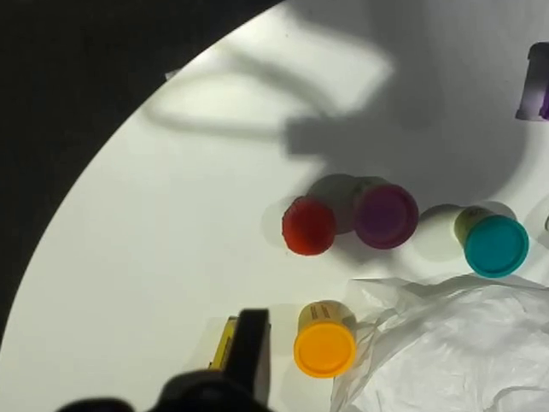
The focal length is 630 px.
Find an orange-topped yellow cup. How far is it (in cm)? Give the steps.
Location: (324, 347)
Edges: (295, 339), (354, 339)
Apparent size = 354 - 295 = 59 px
Real size ≈ 4.7 cm
Distance = focal length * real size / apparent size = 630 * 4.7 / 59 = 50.2 cm
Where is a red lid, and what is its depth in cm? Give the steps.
Location: (309, 217)
Edges: (309, 197), (309, 255)
Apparent size = 255 - 197 = 58 px
Real size ≈ 4.5 cm
Distance = focal length * real size / apparent size = 630 * 4.5 / 58 = 48.9 cm
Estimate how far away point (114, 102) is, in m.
1.271
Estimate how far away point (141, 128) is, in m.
0.494
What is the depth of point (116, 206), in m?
0.511
